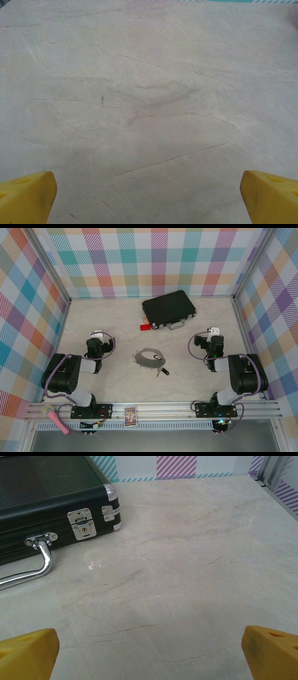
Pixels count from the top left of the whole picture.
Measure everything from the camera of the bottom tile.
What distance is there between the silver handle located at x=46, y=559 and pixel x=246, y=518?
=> Somewhere around 11.4 inches.
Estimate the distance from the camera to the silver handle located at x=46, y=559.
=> Roughly 8.2 inches.
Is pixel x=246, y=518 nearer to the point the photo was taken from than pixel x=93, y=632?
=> No.
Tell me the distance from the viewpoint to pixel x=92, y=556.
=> Approximately 9.3 inches.
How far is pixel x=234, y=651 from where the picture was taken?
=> I'd say 6.1 inches.
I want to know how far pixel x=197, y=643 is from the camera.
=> It's 6.3 inches away.
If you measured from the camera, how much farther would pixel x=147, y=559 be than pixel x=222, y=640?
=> 2.6 inches behind.
